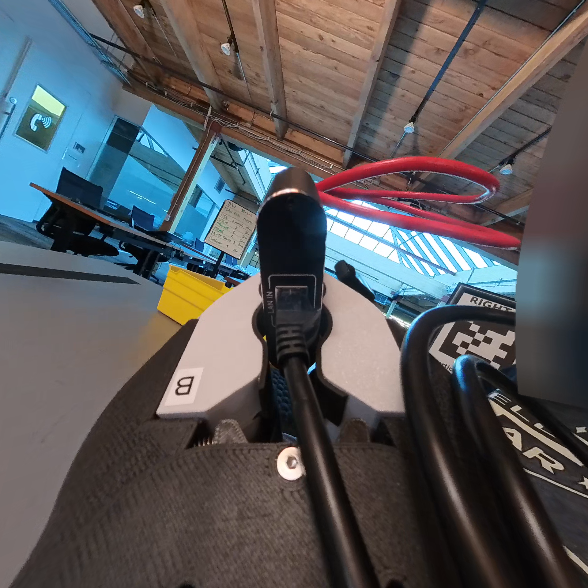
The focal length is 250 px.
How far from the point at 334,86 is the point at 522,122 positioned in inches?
83.39

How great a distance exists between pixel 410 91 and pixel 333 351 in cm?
373.7

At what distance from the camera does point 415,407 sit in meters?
0.06

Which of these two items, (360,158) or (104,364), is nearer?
(104,364)

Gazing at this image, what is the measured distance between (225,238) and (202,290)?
1.19 metres

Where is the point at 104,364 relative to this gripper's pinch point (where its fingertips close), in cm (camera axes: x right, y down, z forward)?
(-21.0, 8.8, 13.0)

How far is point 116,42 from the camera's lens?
4.00m

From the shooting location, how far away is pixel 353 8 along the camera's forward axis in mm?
2274

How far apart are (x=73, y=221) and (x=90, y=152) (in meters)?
3.73

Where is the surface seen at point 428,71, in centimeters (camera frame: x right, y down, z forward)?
(135.1, -223.5, 248.2)

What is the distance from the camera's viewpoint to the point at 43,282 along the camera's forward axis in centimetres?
41.2

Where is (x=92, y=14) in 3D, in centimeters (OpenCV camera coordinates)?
(-293.5, -406.2, 359.0)

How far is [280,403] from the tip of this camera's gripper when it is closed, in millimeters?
251

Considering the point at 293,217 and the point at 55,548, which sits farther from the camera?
the point at 293,217

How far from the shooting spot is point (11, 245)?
0.52m

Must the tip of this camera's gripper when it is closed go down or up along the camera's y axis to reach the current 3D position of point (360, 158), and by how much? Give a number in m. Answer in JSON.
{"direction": "up", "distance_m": 2.331}

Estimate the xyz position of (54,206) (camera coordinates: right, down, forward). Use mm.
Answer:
(-2223, -810, 2286)

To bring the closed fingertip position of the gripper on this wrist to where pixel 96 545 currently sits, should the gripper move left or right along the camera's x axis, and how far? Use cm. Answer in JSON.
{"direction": "left", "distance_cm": 3.1}

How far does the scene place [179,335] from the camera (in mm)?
87

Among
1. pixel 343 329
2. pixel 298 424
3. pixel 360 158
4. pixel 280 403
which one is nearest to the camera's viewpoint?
pixel 298 424

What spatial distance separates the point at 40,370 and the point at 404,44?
11.446ft

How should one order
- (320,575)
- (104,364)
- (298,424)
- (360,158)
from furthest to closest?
(360,158), (104,364), (298,424), (320,575)

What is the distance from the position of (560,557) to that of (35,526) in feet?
0.68

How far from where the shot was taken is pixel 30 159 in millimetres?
3778

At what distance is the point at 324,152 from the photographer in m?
4.37

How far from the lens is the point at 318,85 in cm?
325.0

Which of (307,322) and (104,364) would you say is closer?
(307,322)
